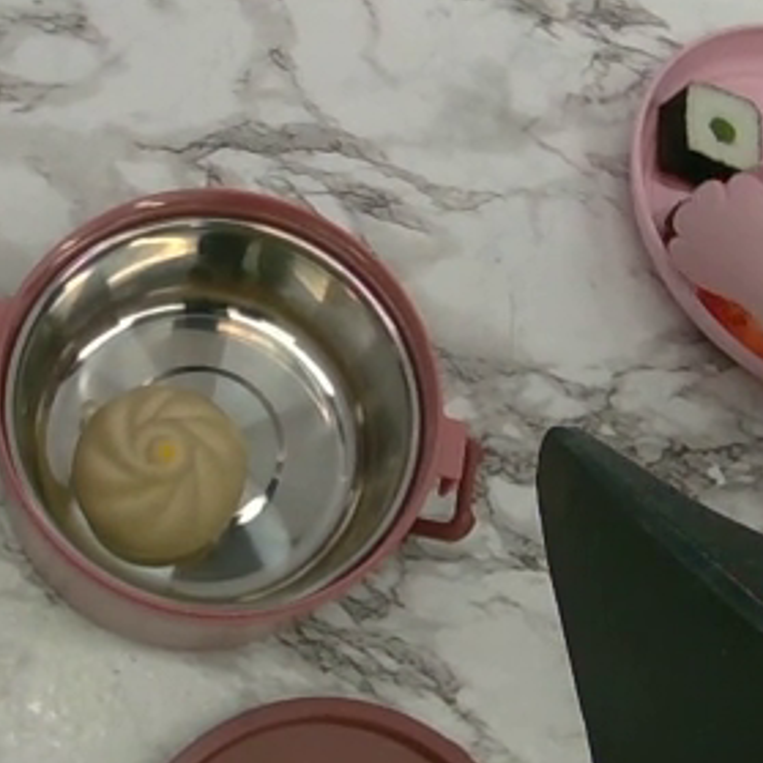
**How far should the jaws open to grab the food at pixel [159, 466] (millimeters)? Use a full sentence.**
To grasp the food at pixel [159, 466], the gripper must open about 57mm.

**Camera distance of the food at pixel [159, 466] (millimeters)? Use a full sentence.**
The food at pixel [159, 466] lies at roughly 349mm from the camera.

